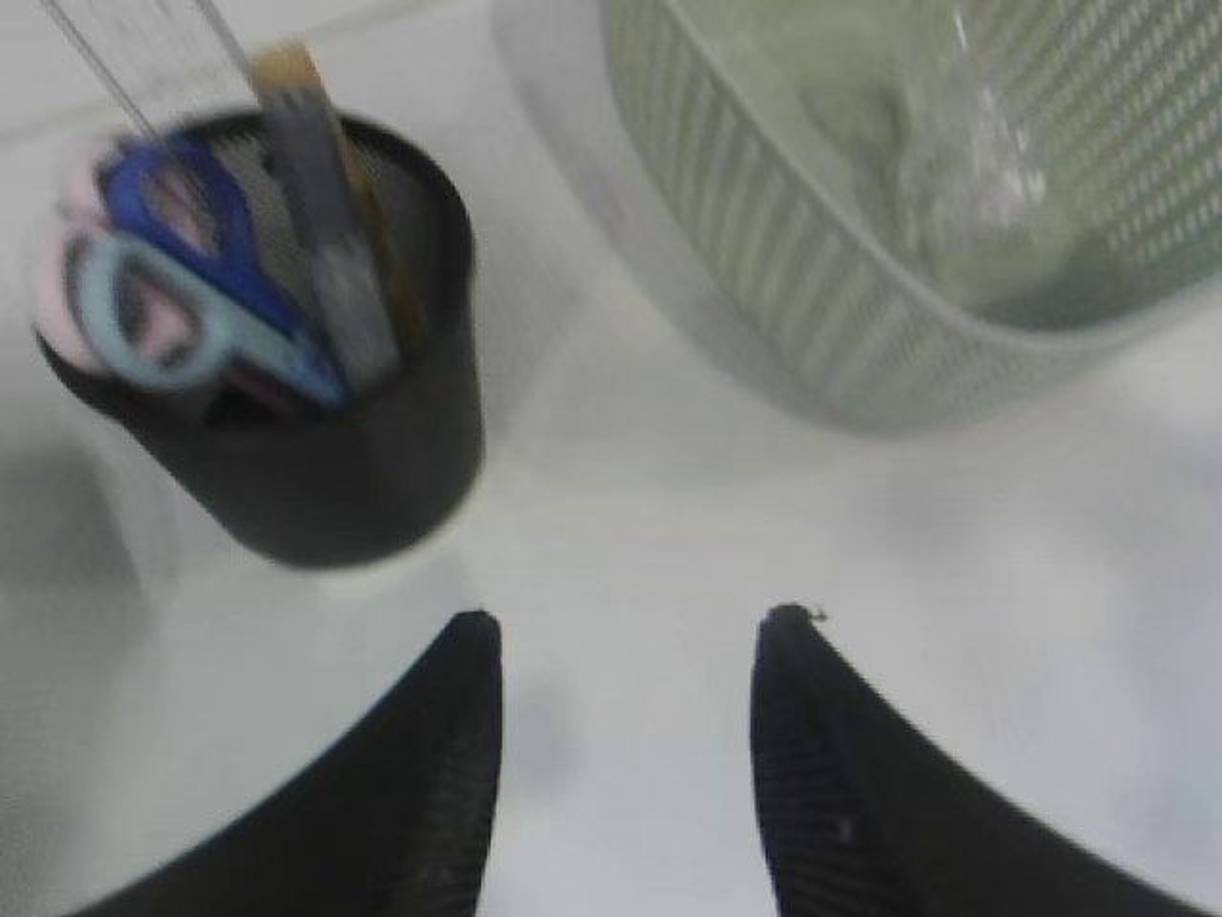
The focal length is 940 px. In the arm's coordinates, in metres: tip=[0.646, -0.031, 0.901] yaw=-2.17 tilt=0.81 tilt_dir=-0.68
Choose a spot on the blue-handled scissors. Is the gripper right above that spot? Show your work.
Blue-handled scissors: pixel (182, 287)
Spot straight below the gripper: (574, 773)
Gap right in the image ≈ -0.082 m
Gap up in the image ≈ 0.077 m
Image right, in the arm's axes = (cos(yaw), sin(yaw)) = (cos(-2.17), sin(-2.17)) = (-0.564, -0.826)
Image up, in the arm's axes = (-sin(yaw), cos(yaw)) = (0.826, -0.564)
Move = gap right * image right + gap up * image up = -0.082 * (-0.564, -0.826) + 0.077 * (0.826, -0.564) = (0.110, 0.024) m
Goal = tip + move = (0.646, -0.031) + (0.110, 0.024) = (0.756, -0.007) m
Distance to move = sqrt(0.110^2 + 0.024^2) = 0.113 m
Lined up (within 0.02 m)? 0.113 >= 0.02, so no
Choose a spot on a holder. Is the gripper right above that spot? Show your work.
Holder: pixel (363, 478)
Spot straight below the gripper: (574, 773)
Gap right in the image ≈ -0.049 m
Gap up in the image ≈ 0.051 m
Image right, in the arm's axes = (cos(yaw), sin(yaw)) = (cos(-2.17), sin(-2.17)) = (-0.564, -0.826)
Image up, in the arm's axes = (-sin(yaw), cos(yaw)) = (0.826, -0.564)
Move = gap right * image right + gap up * image up = -0.049 * (-0.564, -0.826) + 0.051 * (0.826, -0.564) = (0.070, 0.012) m
Goal = tip + move = (0.646, -0.031) + (0.070, 0.012) = (0.716, -0.019) m
Distance to move = sqrt(0.070^2 + 0.012^2) = 0.071 m
Lined up (within 0.02 m)? 0.071 >= 0.02, so no
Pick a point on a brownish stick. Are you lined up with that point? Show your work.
Brownish stick: pixel (287, 73)
Spot straight below the gripper: (574, 773)
Gap right in the image ≈ -0.063 m
Gap up in the image ≈ 0.114 m
Image right, in the arm's axes = (cos(yaw), sin(yaw)) = (cos(-2.17), sin(-2.17)) = (-0.564, -0.826)
Image up, in the arm's axes = (-sin(yaw), cos(yaw)) = (0.826, -0.564)
Move = gap right * image right + gap up * image up = -0.063 * (-0.564, -0.826) + 0.114 * (0.826, -0.564) = (0.130, -0.012) m
Goal = tip + move = (0.646, -0.031) + (0.130, -0.012) = (0.776, -0.043) m
Distance to move = sqrt(0.130^2 + (-0.012)^2) = 0.131 m
Lined up (within 0.02 m)? 0.131 >= 0.02, so no
